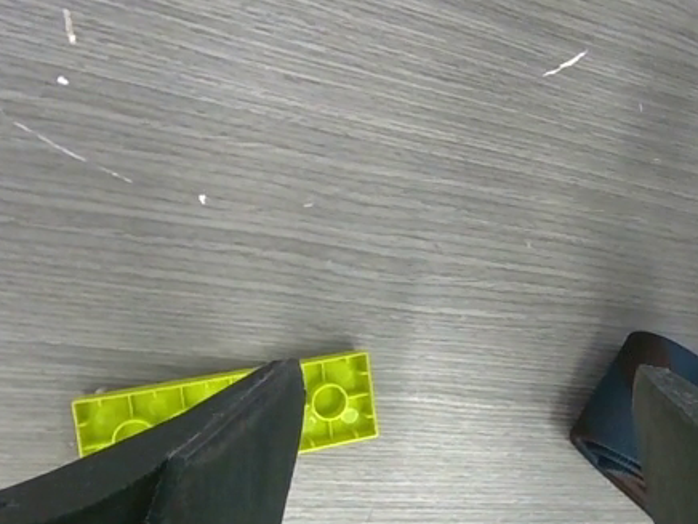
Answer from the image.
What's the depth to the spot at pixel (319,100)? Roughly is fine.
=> 27 centimeters, roughly.
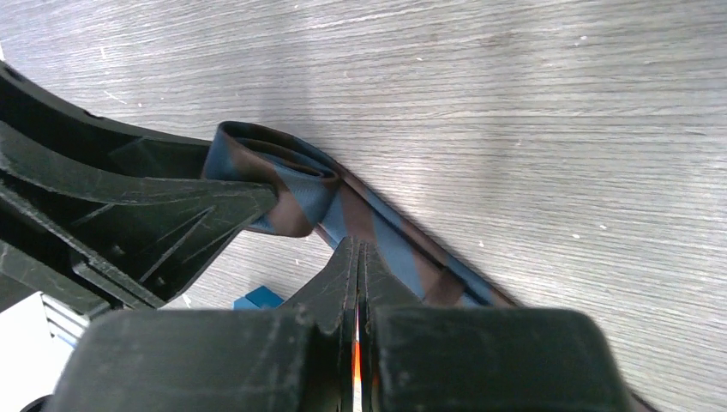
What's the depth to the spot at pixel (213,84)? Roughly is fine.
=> 28 centimeters, roughly.
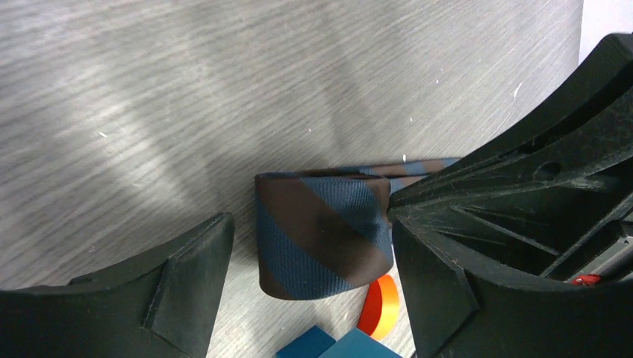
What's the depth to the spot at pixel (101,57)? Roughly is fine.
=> 11 centimeters, roughly.
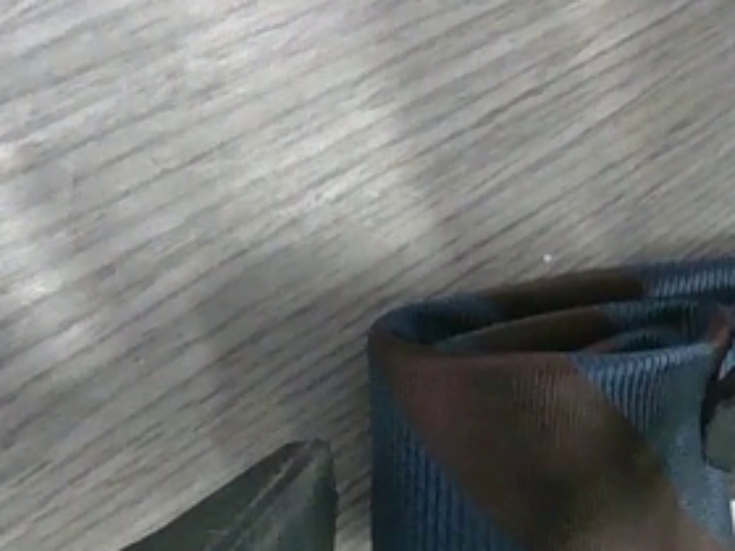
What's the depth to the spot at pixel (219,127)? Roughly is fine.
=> 15 centimeters, roughly.
